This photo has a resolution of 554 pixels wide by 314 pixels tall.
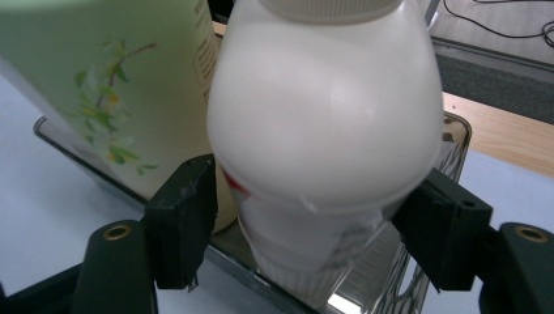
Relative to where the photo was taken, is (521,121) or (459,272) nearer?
(459,272)

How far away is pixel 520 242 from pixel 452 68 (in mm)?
1480

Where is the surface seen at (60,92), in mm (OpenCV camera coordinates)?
(-75, -22, 97)

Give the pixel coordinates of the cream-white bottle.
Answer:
(327, 131)

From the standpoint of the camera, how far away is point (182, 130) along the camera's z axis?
0.418 feet

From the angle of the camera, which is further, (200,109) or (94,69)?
(200,109)

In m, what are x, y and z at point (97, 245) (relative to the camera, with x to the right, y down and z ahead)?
(-0.039, 0.019, 0.062)

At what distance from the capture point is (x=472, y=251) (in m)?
0.072

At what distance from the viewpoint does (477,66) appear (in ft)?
4.183

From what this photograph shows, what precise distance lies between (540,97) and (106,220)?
155.9 centimetres

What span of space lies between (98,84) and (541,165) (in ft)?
1.191

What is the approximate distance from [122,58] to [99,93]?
0.017 meters

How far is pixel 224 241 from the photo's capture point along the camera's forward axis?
0.221 metres

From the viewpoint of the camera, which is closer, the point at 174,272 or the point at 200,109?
the point at 174,272

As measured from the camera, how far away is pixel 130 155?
0.127 metres

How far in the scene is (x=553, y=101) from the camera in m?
1.142

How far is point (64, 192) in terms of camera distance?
10.02 inches

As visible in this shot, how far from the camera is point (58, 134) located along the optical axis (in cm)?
20.1
